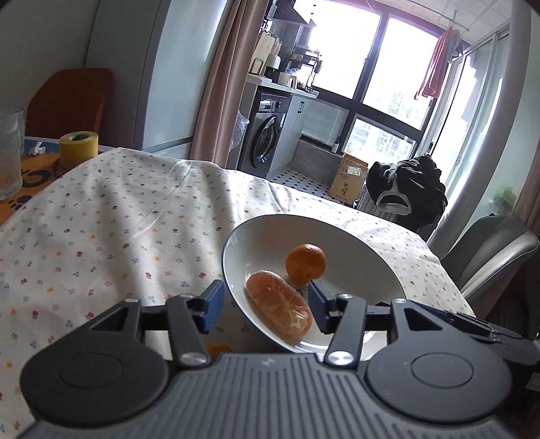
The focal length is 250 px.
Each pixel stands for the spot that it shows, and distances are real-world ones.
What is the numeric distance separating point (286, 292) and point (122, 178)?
0.312m

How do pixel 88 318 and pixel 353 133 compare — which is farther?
pixel 353 133

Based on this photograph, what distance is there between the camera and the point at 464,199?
0.979 metres

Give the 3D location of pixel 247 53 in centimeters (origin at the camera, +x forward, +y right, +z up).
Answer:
(101.3, -9.3, 83.2)

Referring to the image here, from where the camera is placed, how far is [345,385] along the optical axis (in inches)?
1.87

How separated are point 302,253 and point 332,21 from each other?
296.2cm

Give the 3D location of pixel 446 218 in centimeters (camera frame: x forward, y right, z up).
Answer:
(107.4, 94.6, 3.2)

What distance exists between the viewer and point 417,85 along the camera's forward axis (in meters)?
1.945

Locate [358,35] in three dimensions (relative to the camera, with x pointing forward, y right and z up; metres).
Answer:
(2.002, 0.991, 2.039)

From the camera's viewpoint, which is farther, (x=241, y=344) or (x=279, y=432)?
(x=241, y=344)

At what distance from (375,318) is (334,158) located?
8.825 feet

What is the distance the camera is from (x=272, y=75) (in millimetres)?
1739

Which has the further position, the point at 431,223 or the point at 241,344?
the point at 431,223

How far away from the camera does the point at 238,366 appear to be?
56 millimetres

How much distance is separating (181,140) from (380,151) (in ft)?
7.387

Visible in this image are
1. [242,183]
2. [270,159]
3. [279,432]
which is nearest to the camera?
[279,432]

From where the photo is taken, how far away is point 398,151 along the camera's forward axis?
2415mm

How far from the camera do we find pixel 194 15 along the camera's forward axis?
26.76 inches

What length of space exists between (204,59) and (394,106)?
2154 millimetres

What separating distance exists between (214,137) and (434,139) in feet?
6.337

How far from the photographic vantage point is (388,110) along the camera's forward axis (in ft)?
7.369

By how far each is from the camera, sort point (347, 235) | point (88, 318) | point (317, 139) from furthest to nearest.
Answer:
point (317, 139) → point (347, 235) → point (88, 318)

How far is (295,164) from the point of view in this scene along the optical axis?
282.4cm
